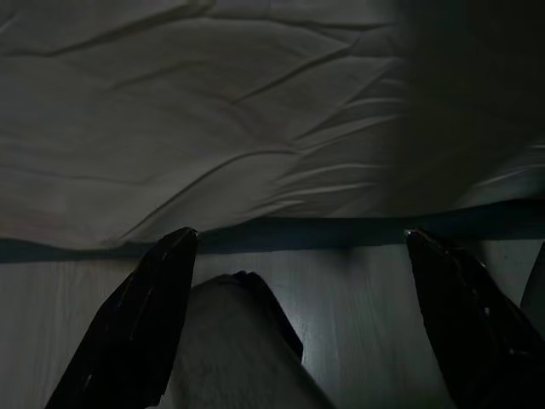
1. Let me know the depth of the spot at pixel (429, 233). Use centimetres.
10.3 cm
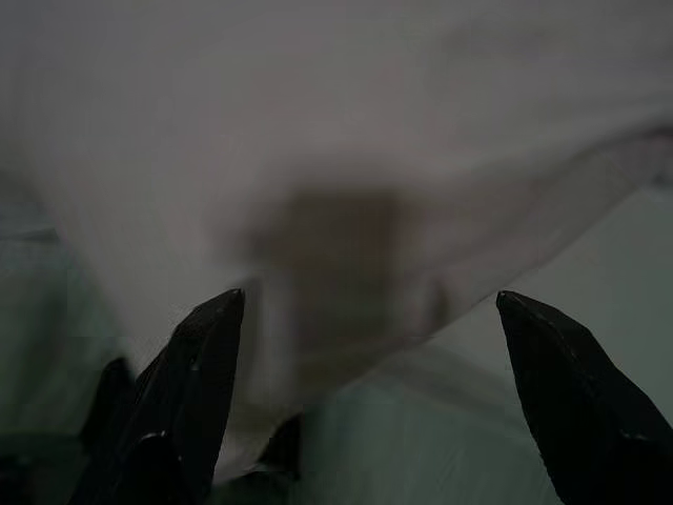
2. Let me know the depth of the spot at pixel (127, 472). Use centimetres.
6.3 cm
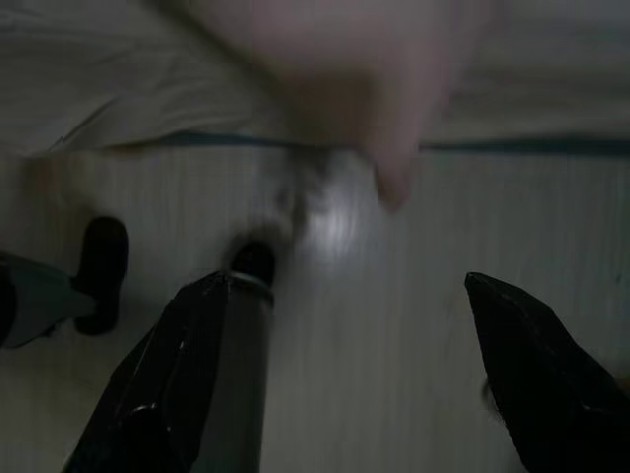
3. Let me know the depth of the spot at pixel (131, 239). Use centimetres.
63.3 cm
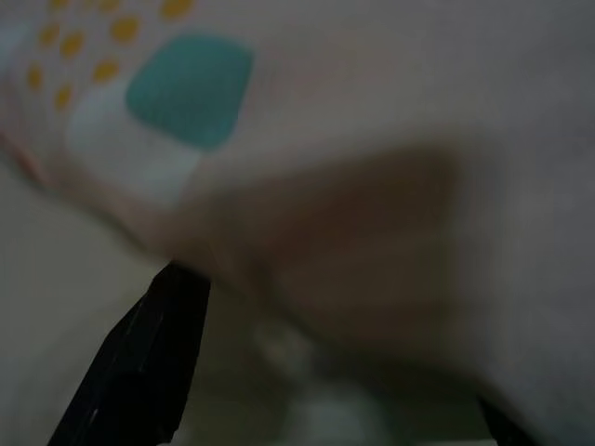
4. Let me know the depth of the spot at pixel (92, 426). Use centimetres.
6.3 cm
